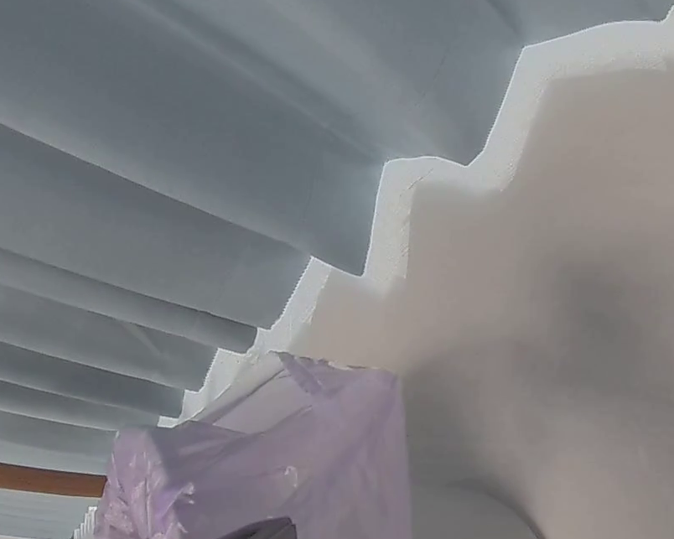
At what distance from the camera does pixel (x=482, y=168) appear, in cm? Leave out the unit. 39.7
Give me the depth of pixel (x=439, y=293). In cm, please. Leave out the unit. 39.4
As seen in the photo, which lies farther from the camera: pixel (x=467, y=383) or pixel (x=442, y=137)? pixel (x=442, y=137)
Roughly how far is pixel (x=439, y=293) from pixel (x=482, y=168) in the actual scene, in cm? Leave out the unit. 12.7
